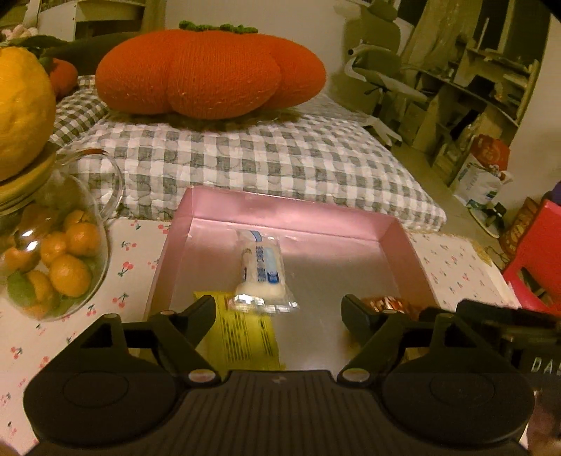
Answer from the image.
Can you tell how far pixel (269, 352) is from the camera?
179 mm

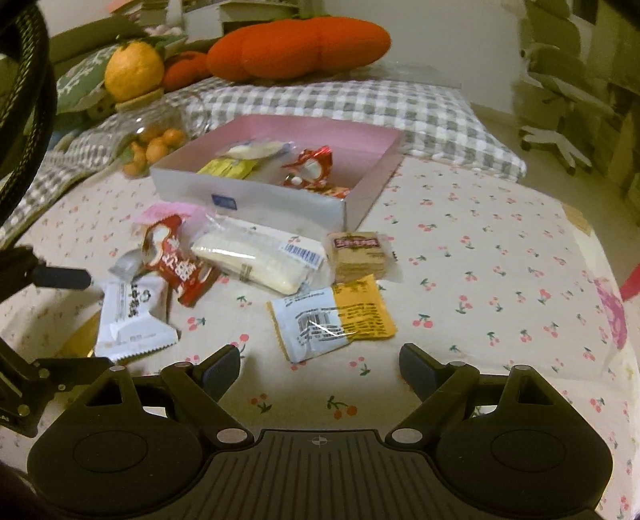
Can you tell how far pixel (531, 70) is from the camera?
1082 mm

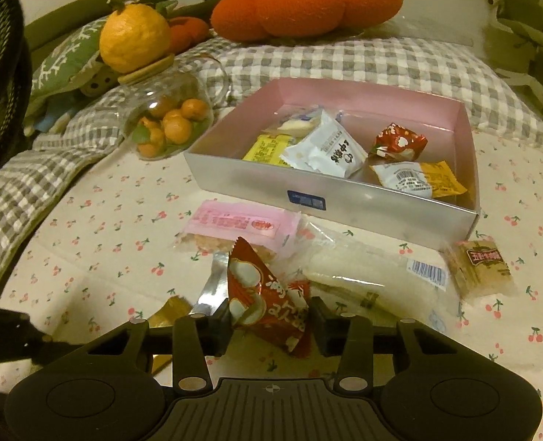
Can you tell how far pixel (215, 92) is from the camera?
392 mm

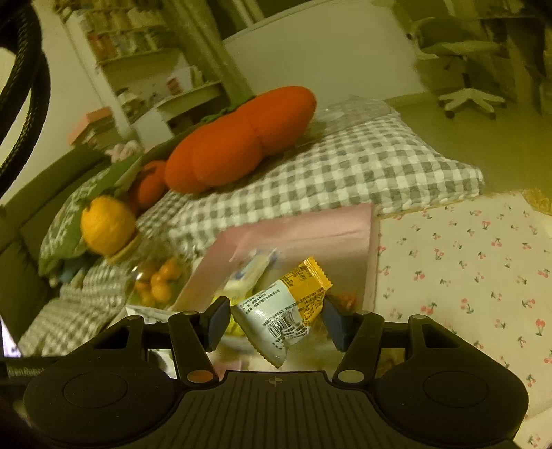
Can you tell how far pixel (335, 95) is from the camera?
1846 mm

